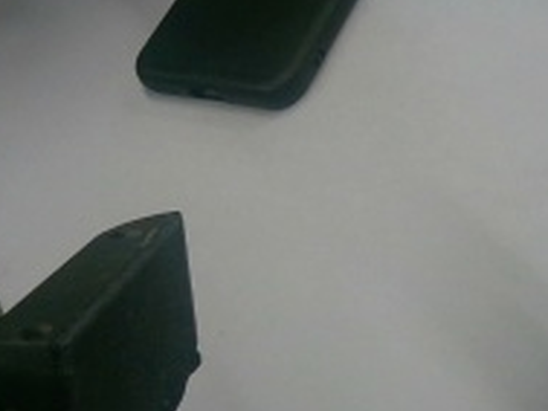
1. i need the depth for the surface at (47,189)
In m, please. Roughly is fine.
0.26 m
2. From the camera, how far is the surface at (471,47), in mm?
205 mm
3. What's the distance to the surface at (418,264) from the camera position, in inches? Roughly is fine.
7 in
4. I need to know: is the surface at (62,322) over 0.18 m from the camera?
nope
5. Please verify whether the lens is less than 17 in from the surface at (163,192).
yep
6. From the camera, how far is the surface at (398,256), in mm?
175 mm
